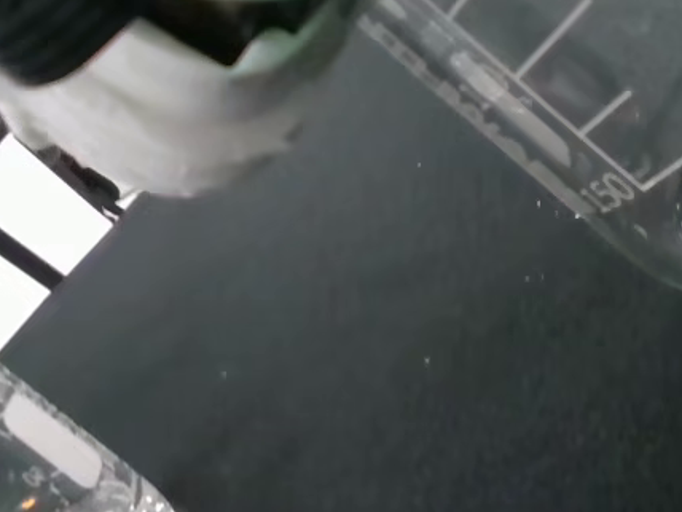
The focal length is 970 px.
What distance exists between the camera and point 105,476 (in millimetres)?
184

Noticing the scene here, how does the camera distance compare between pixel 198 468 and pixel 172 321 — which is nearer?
pixel 198 468

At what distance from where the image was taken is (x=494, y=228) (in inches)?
7.64

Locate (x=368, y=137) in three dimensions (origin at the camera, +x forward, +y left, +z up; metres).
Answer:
(0.319, -0.009, 0.039)

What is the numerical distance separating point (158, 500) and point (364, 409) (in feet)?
0.155

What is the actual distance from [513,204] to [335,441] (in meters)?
0.060

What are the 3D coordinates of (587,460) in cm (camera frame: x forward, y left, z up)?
(12.2, -3.1, -2.6)

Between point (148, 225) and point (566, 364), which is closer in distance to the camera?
point (566, 364)

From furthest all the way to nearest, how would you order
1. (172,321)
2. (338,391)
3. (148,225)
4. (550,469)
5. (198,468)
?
(148,225) → (172,321) → (198,468) → (338,391) → (550,469)

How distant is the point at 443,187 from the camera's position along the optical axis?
0.233 metres

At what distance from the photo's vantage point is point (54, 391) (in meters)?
0.367

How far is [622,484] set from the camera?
0.114 metres

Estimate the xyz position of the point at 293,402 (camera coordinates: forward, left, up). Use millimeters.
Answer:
(202, 10, -30)

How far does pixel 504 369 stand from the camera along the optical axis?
0.152 metres

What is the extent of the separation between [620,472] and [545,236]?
0.218ft

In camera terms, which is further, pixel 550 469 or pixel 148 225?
pixel 148 225

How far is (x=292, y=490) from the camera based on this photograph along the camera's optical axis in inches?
6.84

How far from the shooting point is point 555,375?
141mm

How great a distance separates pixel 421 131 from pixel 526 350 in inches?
5.53

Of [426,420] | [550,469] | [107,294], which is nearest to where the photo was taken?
[550,469]

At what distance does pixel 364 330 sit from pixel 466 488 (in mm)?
70

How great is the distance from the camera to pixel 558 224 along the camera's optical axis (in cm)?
17.5

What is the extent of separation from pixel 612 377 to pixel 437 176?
11.9 centimetres
